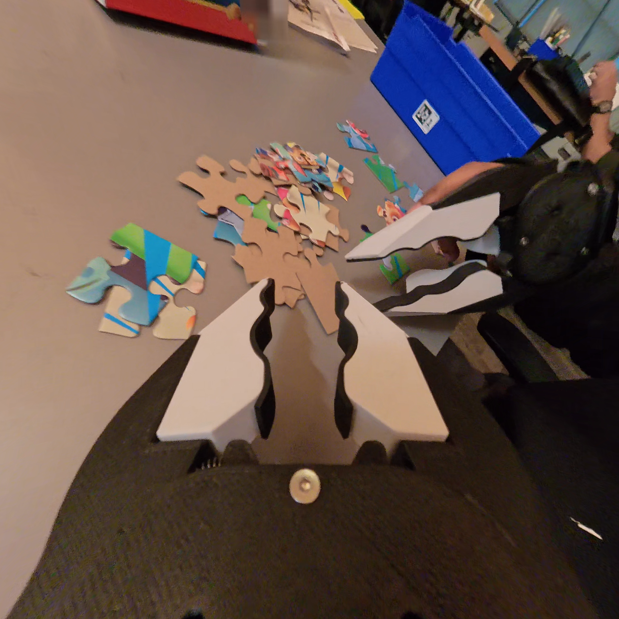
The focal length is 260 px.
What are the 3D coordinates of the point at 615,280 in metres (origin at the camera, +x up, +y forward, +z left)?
(0.030, 0.266, -0.313)

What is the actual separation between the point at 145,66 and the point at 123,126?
86 mm

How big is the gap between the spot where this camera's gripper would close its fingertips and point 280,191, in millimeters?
140

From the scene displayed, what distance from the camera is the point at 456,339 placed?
145.9cm

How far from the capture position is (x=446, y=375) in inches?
3.11

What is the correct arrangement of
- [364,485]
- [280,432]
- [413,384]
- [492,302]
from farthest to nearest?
1. [492,302]
2. [280,432]
3. [413,384]
4. [364,485]

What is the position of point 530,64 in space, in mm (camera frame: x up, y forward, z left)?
(1082, 1146, -976)

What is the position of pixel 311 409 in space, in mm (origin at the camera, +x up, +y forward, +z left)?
(-69, 178, -1)

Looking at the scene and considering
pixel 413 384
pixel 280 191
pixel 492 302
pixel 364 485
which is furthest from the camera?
pixel 280 191

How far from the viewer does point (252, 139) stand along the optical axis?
263 mm

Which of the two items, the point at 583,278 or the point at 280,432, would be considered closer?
the point at 280,432

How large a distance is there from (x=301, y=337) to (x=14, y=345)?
154 mm

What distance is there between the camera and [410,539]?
0.044m

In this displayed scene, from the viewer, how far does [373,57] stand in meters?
0.540

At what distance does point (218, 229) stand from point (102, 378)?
122 millimetres

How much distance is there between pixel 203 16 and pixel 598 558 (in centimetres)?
56.1

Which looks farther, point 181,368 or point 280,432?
point 280,432

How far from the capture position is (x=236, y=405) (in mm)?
69

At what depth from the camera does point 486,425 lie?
0.065 metres

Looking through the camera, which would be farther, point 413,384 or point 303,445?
point 303,445

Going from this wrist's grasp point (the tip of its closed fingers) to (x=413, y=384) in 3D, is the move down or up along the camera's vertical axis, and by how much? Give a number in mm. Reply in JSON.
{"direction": "down", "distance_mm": 36}

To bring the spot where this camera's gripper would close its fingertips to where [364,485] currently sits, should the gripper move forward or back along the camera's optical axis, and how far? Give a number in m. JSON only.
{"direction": "back", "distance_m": 0.102}

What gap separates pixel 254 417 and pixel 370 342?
0.046 m

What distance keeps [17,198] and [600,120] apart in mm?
1868

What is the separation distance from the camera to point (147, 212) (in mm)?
180

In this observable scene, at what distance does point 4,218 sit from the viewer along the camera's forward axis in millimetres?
140

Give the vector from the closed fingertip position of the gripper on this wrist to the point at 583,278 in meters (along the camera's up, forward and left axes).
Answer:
(0.018, 0.121, -0.289)
